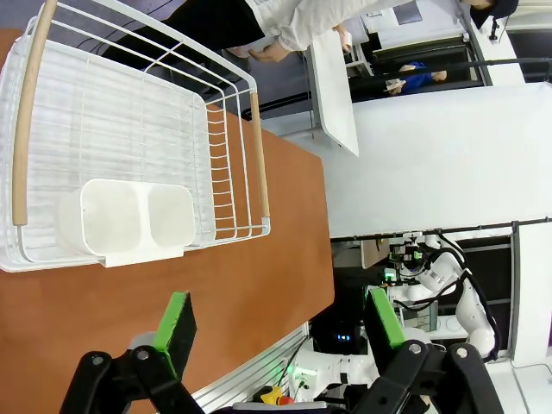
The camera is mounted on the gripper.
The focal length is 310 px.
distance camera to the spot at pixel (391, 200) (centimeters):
200.1
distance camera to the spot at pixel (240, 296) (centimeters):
68.0
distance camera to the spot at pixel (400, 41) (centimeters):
304.5
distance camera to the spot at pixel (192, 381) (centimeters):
50.8
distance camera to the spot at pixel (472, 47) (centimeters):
269.2
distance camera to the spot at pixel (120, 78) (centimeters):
45.1
